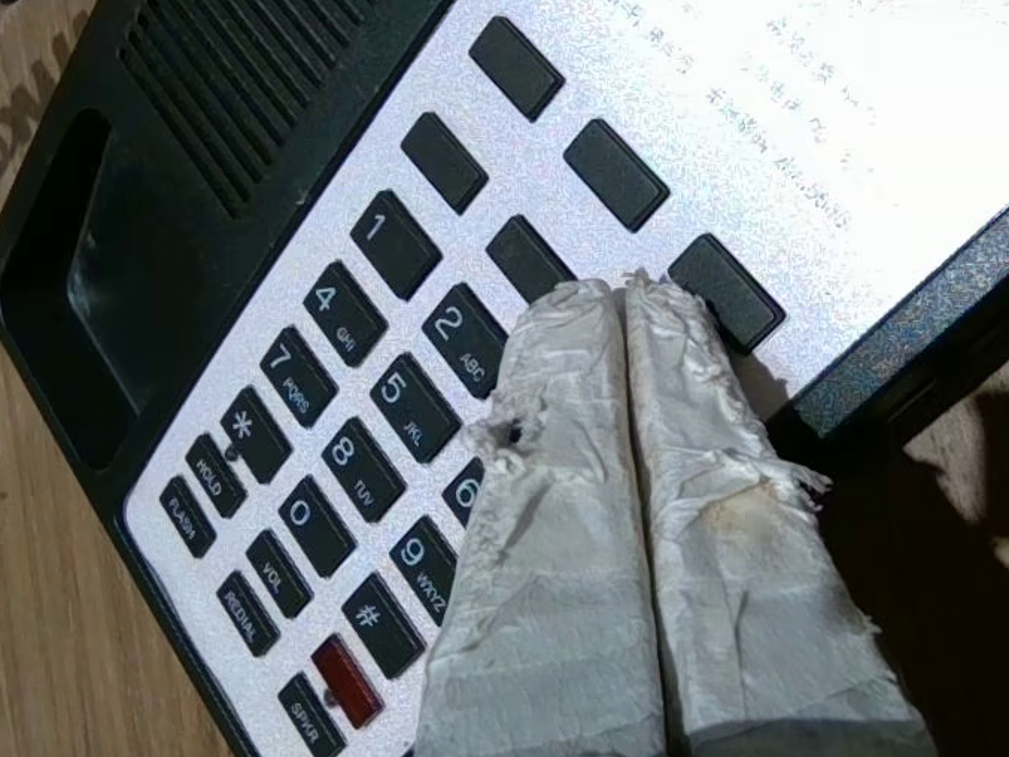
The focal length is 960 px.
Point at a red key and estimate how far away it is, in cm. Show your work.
Position in the image: (334, 660)
Opposite edges: (322, 643), (370, 720)
Size in pixels = √((370 - 322)² + (720 - 643)²) = 91 px
Physical size ≈ 1.6 cm
Depth = focal length × physical size / size in pixels = 960 × 1.6 / 91 = 16.9 cm
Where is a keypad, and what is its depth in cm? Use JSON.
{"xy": [342, 310], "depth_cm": 16.2}
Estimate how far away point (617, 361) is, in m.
0.106
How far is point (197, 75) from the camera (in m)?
0.175
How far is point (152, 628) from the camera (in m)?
0.238
